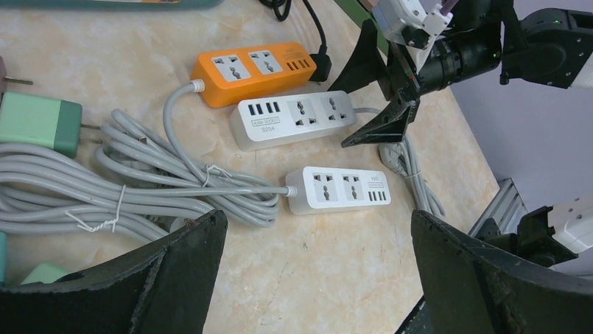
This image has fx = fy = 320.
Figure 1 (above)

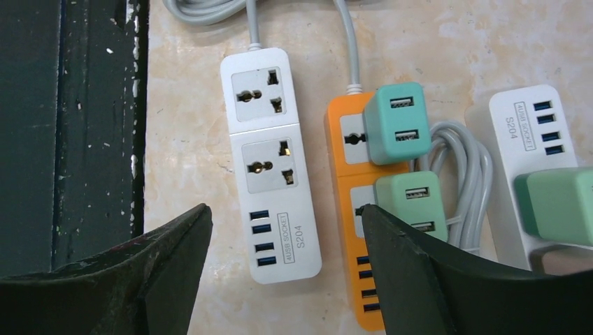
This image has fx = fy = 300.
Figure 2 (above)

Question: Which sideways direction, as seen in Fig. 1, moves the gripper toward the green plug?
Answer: Left.

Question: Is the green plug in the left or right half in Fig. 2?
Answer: Right.

